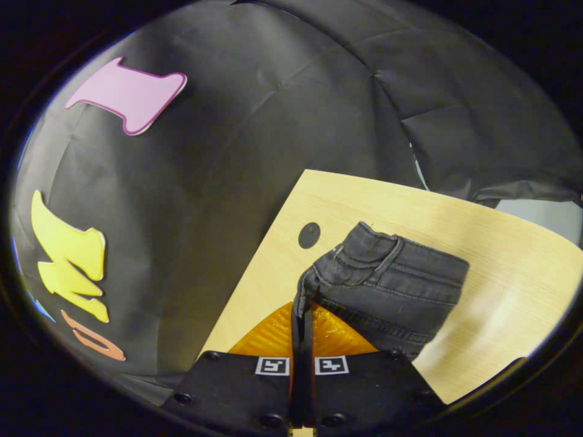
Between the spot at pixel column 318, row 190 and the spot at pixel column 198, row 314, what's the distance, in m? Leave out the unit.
0.493
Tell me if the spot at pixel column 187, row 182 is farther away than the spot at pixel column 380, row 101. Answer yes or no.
No
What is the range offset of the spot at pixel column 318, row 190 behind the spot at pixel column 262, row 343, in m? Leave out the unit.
0.320
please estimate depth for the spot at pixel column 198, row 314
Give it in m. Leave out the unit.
0.445
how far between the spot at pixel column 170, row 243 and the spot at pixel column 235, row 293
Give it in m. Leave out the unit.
0.229
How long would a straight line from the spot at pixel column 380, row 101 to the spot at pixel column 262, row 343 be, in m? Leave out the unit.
0.670
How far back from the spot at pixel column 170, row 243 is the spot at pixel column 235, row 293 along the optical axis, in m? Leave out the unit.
0.117
